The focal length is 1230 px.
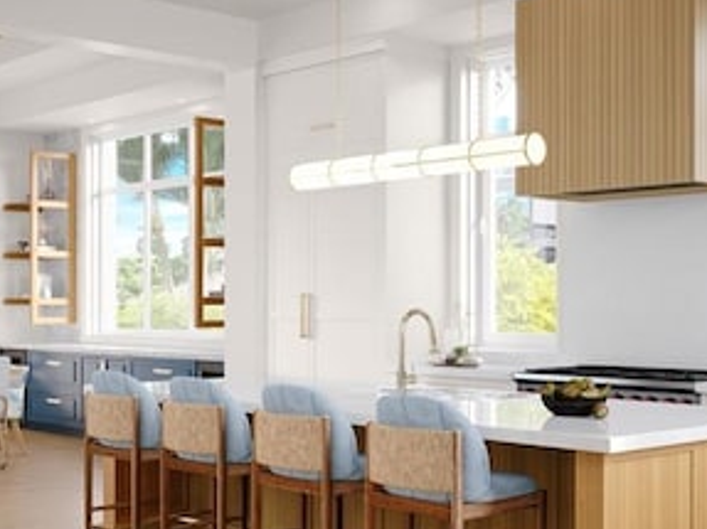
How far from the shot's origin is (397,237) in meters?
7.63

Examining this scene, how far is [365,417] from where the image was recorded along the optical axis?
456 centimetres

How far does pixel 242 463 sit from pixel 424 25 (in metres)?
3.38

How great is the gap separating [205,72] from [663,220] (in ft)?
13.1

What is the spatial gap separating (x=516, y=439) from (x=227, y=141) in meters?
4.99

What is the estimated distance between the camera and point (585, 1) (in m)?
6.30

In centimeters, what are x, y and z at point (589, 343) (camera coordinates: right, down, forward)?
(134, 45, 699)

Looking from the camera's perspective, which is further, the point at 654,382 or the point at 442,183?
the point at 442,183

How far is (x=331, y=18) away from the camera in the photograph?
782 cm

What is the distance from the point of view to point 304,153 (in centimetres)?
807

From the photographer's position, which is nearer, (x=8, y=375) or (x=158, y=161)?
(x=8, y=375)

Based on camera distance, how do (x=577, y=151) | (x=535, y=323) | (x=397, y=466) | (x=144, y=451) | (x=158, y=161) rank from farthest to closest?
1. (x=158, y=161)
2. (x=535, y=323)
3. (x=577, y=151)
4. (x=144, y=451)
5. (x=397, y=466)

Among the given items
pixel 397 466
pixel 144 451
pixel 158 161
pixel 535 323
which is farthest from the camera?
pixel 158 161

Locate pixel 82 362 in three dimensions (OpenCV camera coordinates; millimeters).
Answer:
(-2362, 858, 10597)

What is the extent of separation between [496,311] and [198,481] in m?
2.63

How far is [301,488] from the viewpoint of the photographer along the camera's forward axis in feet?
15.0

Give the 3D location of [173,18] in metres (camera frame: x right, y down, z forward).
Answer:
(-1.16, -1.58, 7.90)

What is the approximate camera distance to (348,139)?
25.5ft

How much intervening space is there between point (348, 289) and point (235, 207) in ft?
3.88

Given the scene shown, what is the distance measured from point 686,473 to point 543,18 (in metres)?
3.07

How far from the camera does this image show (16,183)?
12.0 meters

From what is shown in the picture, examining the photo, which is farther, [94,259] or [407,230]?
[94,259]

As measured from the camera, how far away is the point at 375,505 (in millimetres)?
4239
